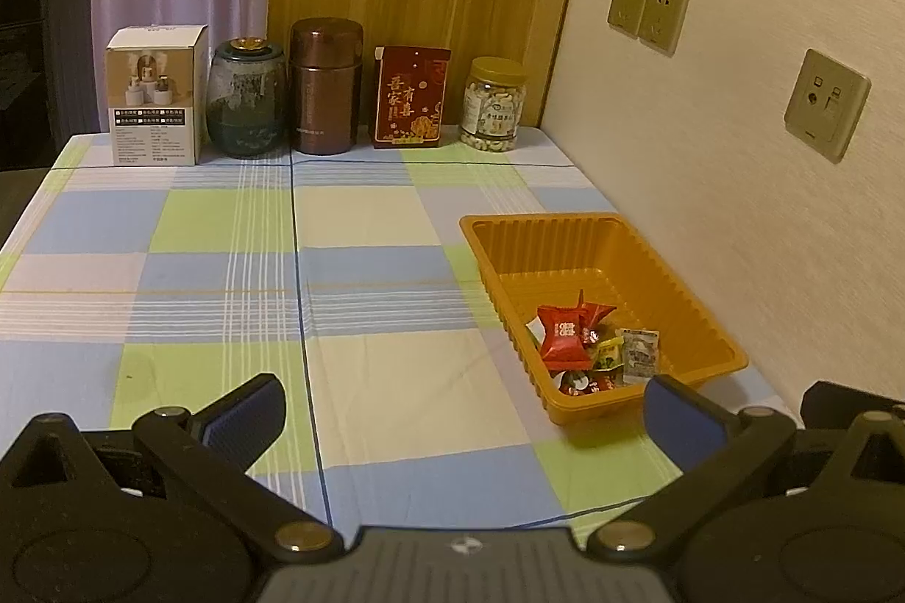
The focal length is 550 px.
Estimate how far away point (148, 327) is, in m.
0.469
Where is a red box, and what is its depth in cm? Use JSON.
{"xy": [410, 96], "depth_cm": 82.2}
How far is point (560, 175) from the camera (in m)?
0.883
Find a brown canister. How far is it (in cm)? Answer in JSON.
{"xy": [324, 85], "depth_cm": 76.7}
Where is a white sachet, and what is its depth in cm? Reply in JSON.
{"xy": [639, 354], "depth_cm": 51.2}
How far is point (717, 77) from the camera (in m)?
0.595
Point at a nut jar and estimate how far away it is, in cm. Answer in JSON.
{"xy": [495, 104], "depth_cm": 86.7}
